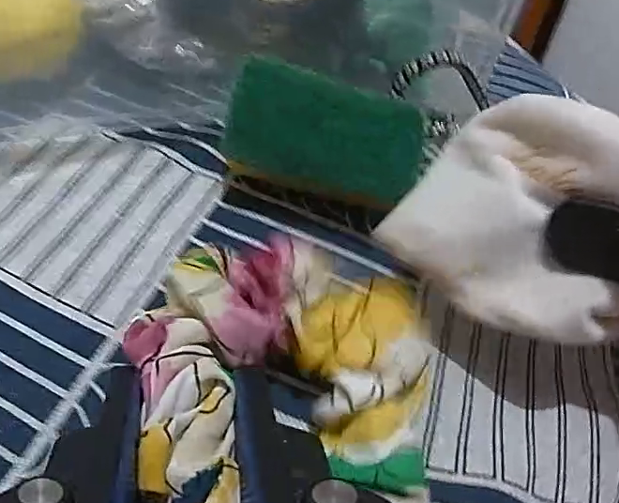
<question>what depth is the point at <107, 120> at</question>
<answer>0.188 meters</answer>
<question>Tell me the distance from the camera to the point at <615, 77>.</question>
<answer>1.183 meters</answer>
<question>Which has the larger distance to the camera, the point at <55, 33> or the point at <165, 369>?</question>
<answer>the point at <55, 33></answer>
